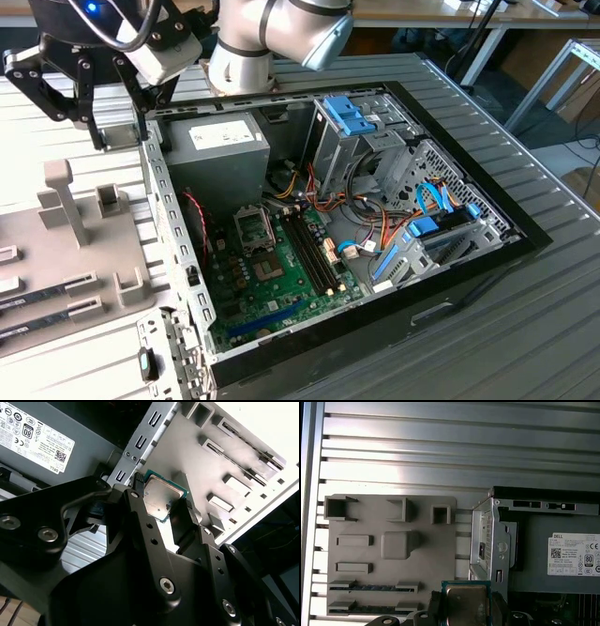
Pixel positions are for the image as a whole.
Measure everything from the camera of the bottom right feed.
Estimate depth: the cpu at <465, 604>. Measure in cm.
Looks like 15.1 cm.
Let me know the depth of point <522, 589>. Measure in cm.
Somewhere near 20.2 cm.
Depth to the grey fixture plate at <389, 550>, please. Measure in cm.
Roughly 21.6 cm from the viewpoint.
